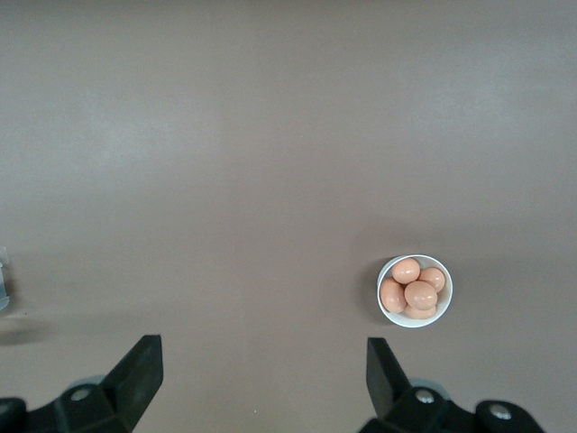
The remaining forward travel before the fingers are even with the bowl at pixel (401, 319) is 36.9 cm.
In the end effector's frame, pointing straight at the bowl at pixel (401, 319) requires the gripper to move down.
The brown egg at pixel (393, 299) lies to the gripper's right.
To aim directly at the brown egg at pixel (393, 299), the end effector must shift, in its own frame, down.
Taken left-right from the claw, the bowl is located 18.9 cm right.
